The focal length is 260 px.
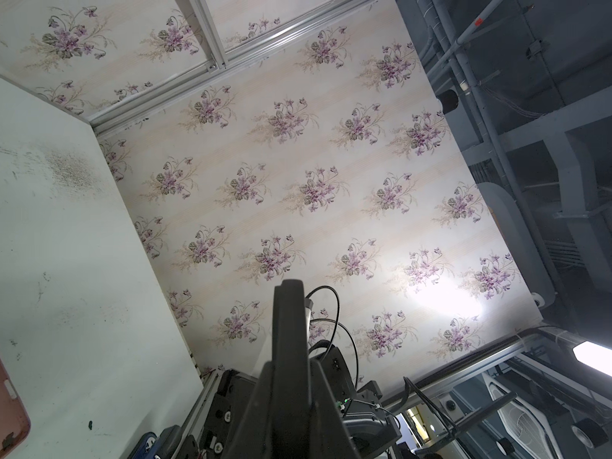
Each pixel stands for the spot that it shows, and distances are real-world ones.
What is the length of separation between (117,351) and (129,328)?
0.055 meters

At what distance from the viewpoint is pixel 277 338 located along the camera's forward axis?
0.283ft

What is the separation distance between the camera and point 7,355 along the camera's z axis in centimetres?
28.7

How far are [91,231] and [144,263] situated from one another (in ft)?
0.508

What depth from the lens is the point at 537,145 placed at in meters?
2.301

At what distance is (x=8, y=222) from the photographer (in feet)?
1.137

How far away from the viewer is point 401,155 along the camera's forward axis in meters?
0.802

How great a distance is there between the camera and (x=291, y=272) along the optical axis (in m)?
0.774

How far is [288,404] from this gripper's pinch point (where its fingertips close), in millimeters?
25

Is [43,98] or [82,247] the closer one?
[82,247]

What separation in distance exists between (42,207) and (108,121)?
1.314ft

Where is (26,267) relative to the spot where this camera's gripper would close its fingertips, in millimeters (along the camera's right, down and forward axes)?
(-394, 2, 250)

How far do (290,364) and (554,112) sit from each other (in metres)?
2.601

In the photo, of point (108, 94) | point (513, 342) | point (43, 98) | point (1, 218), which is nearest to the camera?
point (1, 218)

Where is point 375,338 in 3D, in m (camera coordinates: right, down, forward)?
(0.206, 0.306, 0.788)

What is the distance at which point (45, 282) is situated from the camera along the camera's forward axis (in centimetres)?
36.5

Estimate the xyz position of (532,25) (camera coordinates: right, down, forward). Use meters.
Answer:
(1.943, -1.646, 2.311)

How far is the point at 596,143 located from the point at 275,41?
2473 mm

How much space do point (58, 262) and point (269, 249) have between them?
1.550 ft

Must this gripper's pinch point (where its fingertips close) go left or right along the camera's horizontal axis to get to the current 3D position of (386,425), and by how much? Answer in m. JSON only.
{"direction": "right", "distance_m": 0.147}

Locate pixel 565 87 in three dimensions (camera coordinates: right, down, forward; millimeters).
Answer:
(2193, -1131, 2295)

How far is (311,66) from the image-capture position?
0.772 meters

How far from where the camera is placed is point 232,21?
640 millimetres

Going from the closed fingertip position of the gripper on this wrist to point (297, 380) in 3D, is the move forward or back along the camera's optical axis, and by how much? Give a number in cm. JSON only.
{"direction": "back", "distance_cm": 2.0}

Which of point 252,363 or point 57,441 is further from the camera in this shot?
point 252,363

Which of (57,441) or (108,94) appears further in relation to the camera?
(108,94)

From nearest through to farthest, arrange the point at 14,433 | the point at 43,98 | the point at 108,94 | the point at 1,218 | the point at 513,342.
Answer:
the point at 14,433 → the point at 1,218 → the point at 43,98 → the point at 108,94 → the point at 513,342
